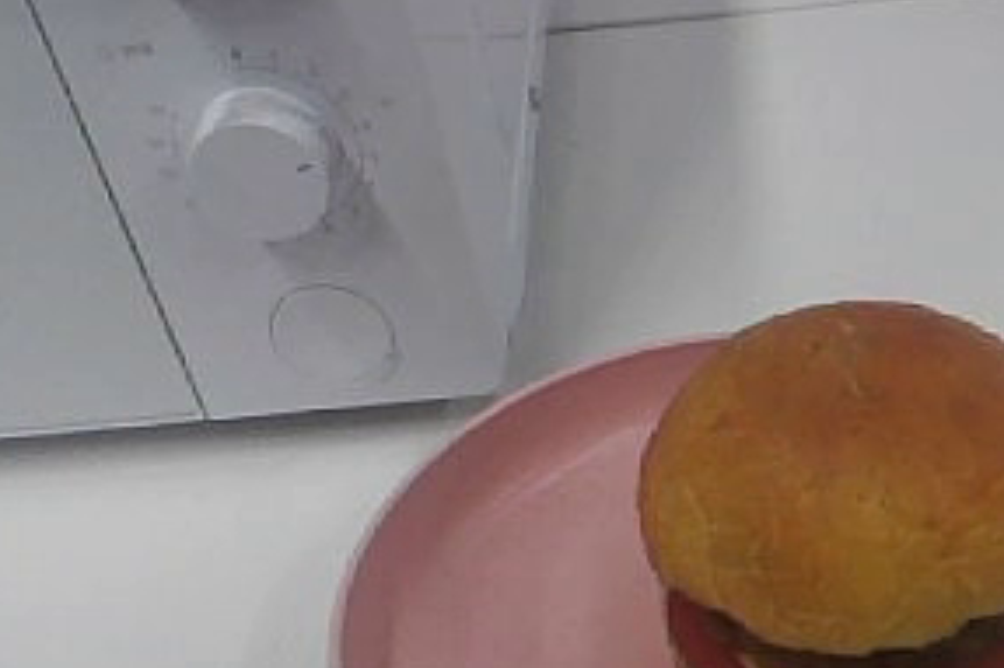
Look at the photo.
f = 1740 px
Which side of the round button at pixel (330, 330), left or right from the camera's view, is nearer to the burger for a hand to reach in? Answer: Right
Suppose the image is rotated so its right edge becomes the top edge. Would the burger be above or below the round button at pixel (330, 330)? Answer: Above
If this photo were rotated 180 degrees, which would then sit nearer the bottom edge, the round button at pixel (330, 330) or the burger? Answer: The round button
